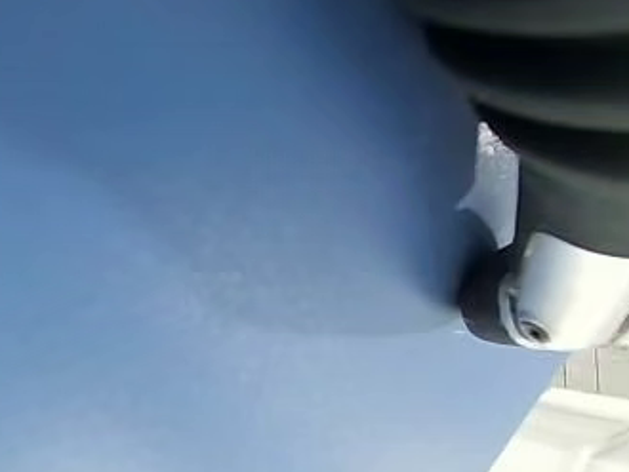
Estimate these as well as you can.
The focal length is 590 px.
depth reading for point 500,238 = 4.6 in.
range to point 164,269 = 3.1 in.
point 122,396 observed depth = 3.4 in.
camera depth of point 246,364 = 4.1 in.
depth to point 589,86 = 2.6 in.
